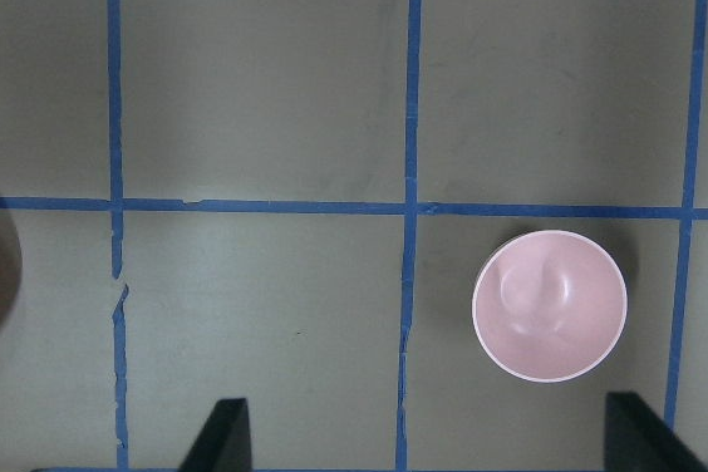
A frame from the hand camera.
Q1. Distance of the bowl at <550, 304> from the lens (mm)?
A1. 496 mm

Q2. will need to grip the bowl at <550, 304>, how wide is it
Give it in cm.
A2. 11.7 cm

